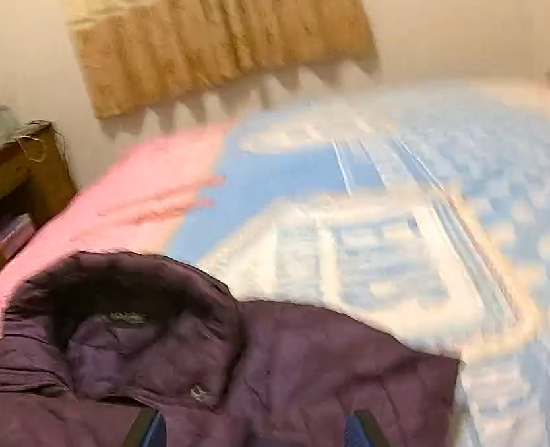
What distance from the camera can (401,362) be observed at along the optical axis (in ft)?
0.76

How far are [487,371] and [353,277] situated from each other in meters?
0.15

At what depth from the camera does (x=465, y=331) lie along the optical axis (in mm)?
272

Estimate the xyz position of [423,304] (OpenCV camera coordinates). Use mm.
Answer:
(120, 61, 309)

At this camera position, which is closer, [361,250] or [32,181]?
[361,250]

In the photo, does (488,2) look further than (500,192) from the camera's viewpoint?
Yes

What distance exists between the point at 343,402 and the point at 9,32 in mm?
2600

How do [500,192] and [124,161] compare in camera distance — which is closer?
[500,192]

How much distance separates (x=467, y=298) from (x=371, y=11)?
1.86m

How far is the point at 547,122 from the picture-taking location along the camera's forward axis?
712 mm

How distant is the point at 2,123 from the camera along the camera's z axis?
1.90 metres

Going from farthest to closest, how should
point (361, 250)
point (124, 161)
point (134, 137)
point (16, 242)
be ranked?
point (134, 137)
point (16, 242)
point (124, 161)
point (361, 250)

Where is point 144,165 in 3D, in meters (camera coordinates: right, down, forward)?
(-0.317, -0.152, 0.976)

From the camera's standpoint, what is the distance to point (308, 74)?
193.5 centimetres

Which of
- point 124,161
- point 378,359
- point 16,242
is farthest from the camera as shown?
point 16,242

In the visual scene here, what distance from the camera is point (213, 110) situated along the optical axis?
6.714 feet

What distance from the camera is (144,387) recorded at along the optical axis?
264 millimetres

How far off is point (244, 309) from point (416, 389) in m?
0.14

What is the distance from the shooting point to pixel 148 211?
652 mm

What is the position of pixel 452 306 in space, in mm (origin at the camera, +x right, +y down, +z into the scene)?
(141, 60, 298)

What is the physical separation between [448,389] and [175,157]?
865 mm

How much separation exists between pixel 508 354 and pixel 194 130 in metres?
1.12

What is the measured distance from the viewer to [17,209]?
180.3 cm
